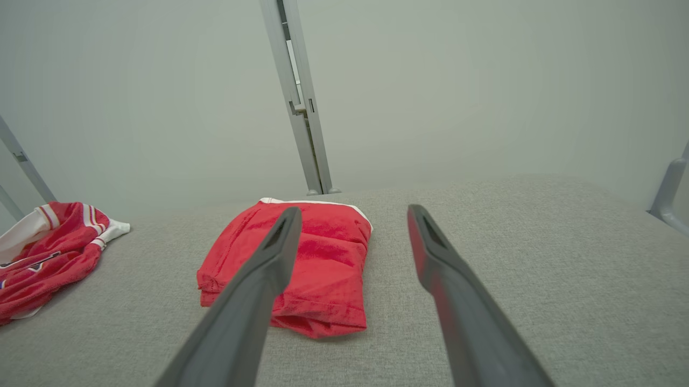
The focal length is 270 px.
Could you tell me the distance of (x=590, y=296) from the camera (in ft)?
0.746

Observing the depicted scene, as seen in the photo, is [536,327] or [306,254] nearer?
[536,327]

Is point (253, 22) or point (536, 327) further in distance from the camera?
point (253, 22)

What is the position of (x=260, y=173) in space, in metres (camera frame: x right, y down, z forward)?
(-0.259, -0.055, 0.812)

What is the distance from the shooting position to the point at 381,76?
0.655 m

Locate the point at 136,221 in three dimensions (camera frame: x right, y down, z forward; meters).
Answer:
(-0.419, 0.060, 0.523)

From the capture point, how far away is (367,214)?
1.321 feet

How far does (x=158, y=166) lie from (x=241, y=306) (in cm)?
96.7

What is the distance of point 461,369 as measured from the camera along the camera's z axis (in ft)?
0.199

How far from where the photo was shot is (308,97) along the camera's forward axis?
0.695 metres

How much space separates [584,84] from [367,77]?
516mm

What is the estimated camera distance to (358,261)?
270 millimetres

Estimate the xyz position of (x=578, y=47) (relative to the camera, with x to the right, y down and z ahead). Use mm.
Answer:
(532, -330, 583)

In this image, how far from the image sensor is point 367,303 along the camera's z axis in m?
0.256

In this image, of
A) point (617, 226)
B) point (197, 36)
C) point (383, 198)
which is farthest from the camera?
point (197, 36)

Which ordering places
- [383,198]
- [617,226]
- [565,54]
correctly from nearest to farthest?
[617,226], [383,198], [565,54]

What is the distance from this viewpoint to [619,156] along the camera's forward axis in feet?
2.224

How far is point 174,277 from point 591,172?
3.207ft

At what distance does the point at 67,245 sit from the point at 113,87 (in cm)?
56.5

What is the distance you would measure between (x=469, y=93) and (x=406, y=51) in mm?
185

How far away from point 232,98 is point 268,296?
0.755 m

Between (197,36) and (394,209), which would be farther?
(197,36)

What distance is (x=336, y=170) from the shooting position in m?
0.783
